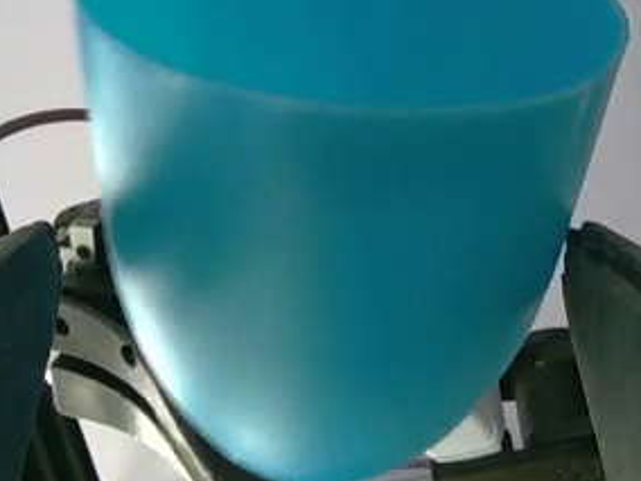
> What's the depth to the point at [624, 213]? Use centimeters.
Maybe 83.6 centimeters.
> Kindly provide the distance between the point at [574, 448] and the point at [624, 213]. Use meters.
My estimate is 0.308 meters.
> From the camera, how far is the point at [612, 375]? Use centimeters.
12.7 centimeters, roughly.
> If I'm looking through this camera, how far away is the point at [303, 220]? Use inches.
The depth is 4.3 inches.
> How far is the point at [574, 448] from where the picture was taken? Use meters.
It's 0.603 meters away.
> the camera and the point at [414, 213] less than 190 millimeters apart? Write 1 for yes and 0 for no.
1
